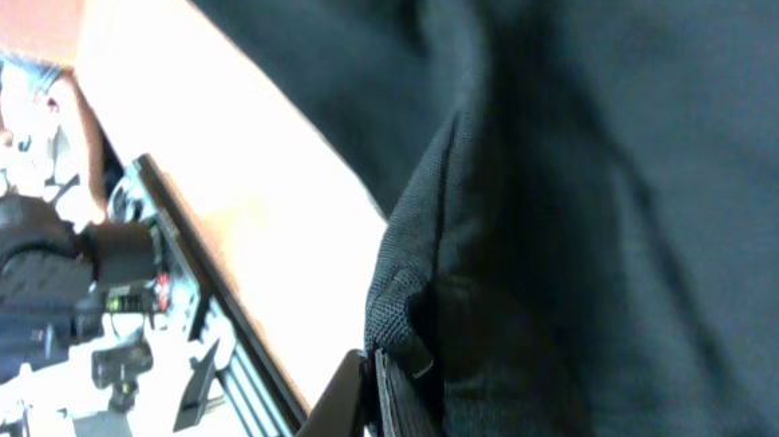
the dark fabric at (558, 111) left-right relation to gripper: Right
